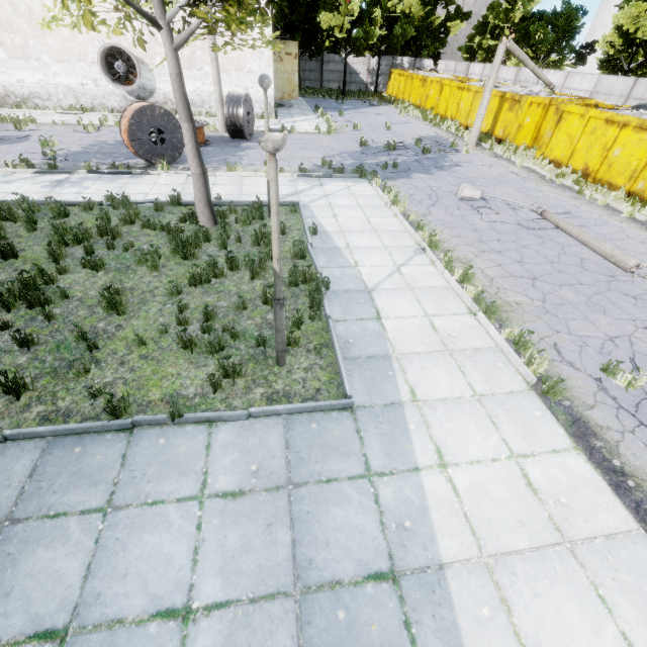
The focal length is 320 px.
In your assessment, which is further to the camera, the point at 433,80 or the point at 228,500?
the point at 433,80

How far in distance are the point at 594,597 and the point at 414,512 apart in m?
1.82

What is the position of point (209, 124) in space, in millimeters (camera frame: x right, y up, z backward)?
(-6570, 11475, -18688)

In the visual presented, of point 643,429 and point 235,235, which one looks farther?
point 235,235

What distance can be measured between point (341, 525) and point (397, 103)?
1527 inches

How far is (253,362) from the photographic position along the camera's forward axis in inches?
211

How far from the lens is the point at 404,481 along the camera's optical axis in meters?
4.00

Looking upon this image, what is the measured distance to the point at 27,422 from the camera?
4316mm

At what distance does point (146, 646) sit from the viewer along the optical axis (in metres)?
2.80

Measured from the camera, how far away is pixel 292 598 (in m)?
3.09

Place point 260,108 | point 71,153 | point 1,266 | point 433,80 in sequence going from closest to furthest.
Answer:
point 1,266 < point 71,153 < point 260,108 < point 433,80

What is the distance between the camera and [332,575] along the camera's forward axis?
3.25 m

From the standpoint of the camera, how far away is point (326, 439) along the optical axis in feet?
14.4

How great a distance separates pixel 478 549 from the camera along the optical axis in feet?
11.5

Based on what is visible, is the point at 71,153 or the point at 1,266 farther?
the point at 71,153

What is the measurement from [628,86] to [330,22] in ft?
82.2

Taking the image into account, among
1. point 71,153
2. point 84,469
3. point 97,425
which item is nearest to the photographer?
point 84,469

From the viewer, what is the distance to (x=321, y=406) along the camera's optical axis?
464 centimetres

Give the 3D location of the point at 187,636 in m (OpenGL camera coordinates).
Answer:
(-1.20, -2.77, -2.86)

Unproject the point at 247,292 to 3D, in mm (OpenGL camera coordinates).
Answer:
(-1612, 651, -6832)

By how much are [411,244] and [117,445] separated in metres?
8.01

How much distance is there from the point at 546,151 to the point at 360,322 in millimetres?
17882

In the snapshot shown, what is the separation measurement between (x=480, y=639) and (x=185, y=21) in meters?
11.8
